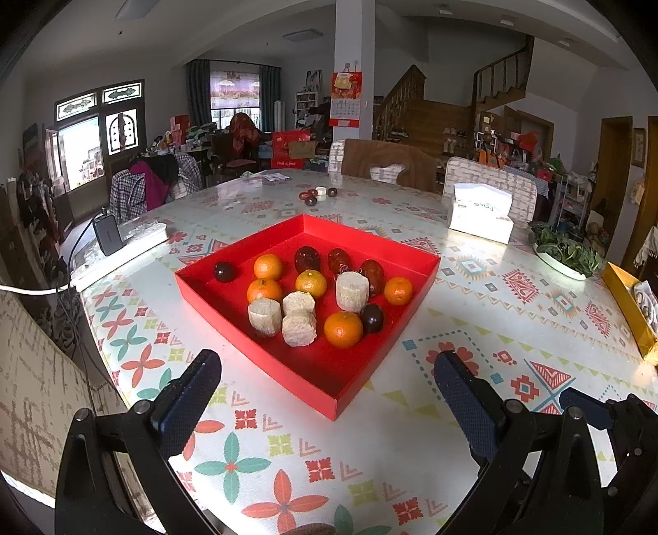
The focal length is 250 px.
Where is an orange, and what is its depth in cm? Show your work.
Pixel: (344, 329)
Opposite edges: (323, 330), (362, 330)
Size in the image = 362 - 323 = 39 px
Actual size ~ 3.3 cm
Depth = focal length * actual size / size in the image = 250 * 3.3 / 39 = 21.2 cm
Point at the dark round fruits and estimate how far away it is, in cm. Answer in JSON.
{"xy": [372, 318], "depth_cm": 22.2}
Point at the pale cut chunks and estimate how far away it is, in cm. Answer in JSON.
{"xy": [299, 327], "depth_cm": 21.0}
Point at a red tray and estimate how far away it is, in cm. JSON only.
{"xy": [329, 370], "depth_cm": 20.0}
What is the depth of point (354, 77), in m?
1.979
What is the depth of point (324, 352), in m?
0.217
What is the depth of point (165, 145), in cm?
327.2
